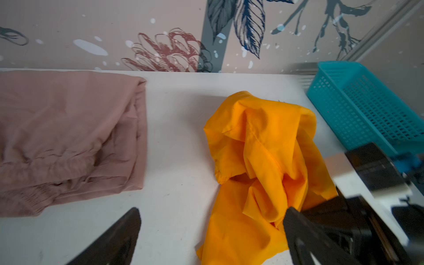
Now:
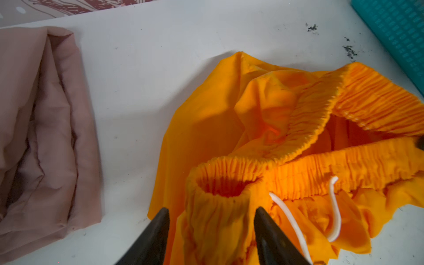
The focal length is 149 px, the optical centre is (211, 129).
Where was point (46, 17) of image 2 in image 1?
[128, 69]
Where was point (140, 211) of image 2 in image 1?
[166, 189]
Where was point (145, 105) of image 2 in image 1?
[178, 127]
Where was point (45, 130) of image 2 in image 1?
[123, 128]
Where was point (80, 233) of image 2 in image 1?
[127, 194]
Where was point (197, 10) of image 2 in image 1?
[215, 81]
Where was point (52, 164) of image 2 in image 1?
[124, 147]
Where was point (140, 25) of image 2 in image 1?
[181, 83]
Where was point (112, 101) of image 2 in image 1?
[159, 121]
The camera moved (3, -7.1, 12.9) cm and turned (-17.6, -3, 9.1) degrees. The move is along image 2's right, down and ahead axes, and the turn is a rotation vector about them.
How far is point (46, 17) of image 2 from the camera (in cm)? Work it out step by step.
Match in image 1: (128, 69)
Lens distortion: small, but non-square pixels can throw off triangulation
Depth by eye ≈ 25.6 cm
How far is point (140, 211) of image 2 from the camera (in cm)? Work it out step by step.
Match in image 1: (166, 189)
Lens distortion: small, but non-square pixels can throw off triangulation
Depth by eye ≈ 19.1 cm
